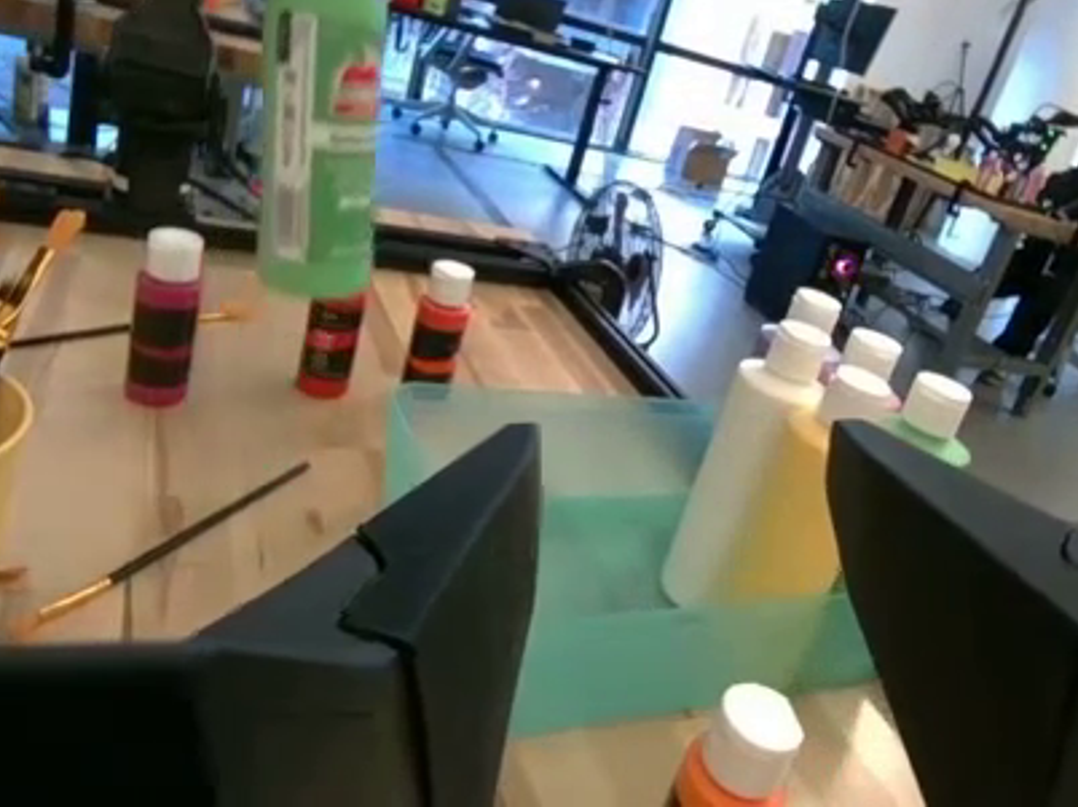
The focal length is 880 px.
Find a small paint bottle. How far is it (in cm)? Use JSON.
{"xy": [164, 296], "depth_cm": 47.0}
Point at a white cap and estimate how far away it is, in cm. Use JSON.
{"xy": [754, 735], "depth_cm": 26.0}
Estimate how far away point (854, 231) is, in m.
3.544
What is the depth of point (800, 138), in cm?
465.3
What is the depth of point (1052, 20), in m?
4.660
